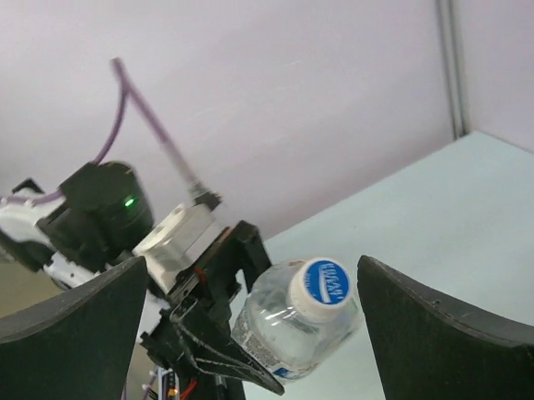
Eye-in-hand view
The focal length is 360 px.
[request] The bottle vs the blue-white label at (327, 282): which is smaller in real life?
(A) the bottle
(B) the blue-white label
[reply] (B) the blue-white label
[request] Please state how far the blue-white label at (327, 282) has to travel left/right, up/down and forward/back, in directions relative to the camera, to get to the bottle at (300, 312). Measure in m.
[reply] left 0.014 m, down 0.018 m, forward 0.007 m
